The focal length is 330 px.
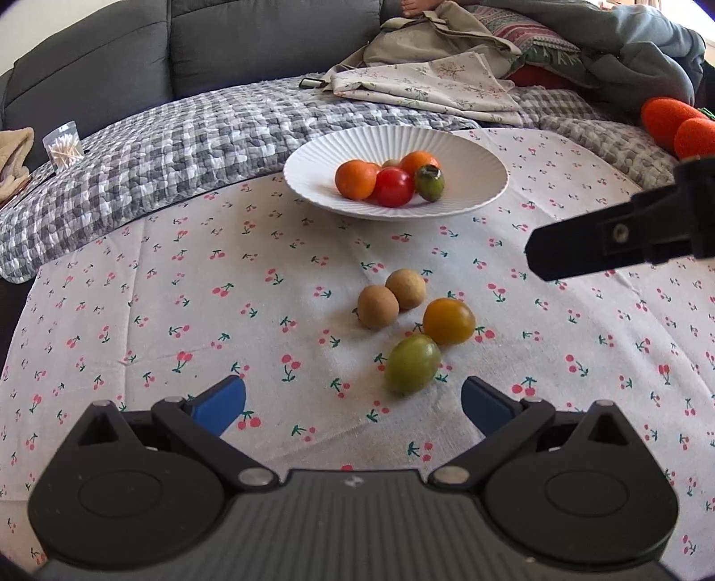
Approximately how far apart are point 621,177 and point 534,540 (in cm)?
50.5

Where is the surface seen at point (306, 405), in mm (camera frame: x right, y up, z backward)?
(-27, -60, -182)

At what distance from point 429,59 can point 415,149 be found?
40.4 centimetres

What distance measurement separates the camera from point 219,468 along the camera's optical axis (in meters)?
0.062

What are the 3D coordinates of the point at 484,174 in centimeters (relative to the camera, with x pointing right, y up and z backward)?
(13.1, 12.6, -29.8)

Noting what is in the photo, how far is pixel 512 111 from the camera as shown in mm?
444

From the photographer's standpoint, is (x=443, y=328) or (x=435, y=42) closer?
(x=443, y=328)

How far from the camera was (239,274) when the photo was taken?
0.261m

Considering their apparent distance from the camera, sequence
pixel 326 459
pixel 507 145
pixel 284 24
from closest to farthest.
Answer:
pixel 326 459 < pixel 507 145 < pixel 284 24

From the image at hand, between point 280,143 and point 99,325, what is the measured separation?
0.957 feet

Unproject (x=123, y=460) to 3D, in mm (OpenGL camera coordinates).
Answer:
(-52, -36, -55)

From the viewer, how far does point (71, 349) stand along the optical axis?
0.690ft

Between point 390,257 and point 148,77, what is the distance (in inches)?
33.67

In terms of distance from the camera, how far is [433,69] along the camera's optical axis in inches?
20.80

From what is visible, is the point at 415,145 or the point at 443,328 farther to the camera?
the point at 415,145

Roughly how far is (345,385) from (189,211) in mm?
277

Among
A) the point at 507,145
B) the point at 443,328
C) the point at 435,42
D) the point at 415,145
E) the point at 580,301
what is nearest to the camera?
the point at 443,328

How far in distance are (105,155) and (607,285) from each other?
0.625m

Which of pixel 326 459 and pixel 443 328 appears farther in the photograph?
pixel 443 328

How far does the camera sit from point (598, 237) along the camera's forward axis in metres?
0.085

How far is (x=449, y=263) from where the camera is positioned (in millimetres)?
255

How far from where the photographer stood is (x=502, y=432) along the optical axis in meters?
0.074

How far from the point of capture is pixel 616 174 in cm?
33.7
